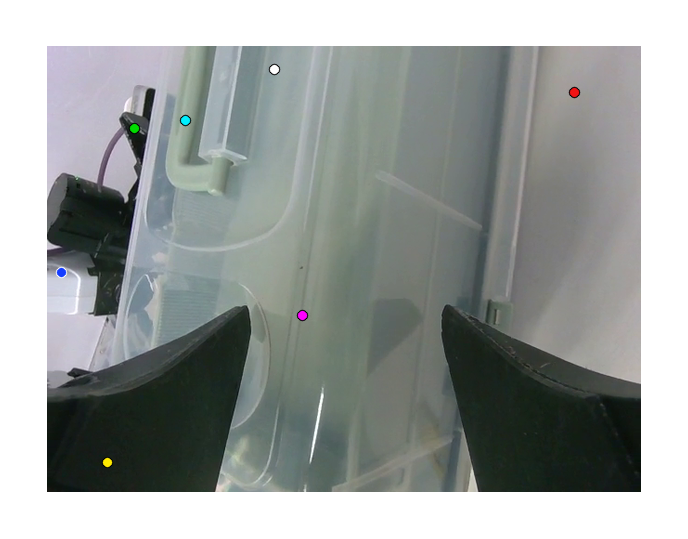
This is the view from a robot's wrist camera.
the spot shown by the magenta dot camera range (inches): 6
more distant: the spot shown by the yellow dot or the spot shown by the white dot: spot shown by the white dot
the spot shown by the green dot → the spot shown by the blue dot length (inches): 7
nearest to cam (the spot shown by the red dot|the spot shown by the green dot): spot shown by the red dot
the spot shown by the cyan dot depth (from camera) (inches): 8
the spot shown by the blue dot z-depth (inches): 14
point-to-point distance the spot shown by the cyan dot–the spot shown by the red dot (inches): 11
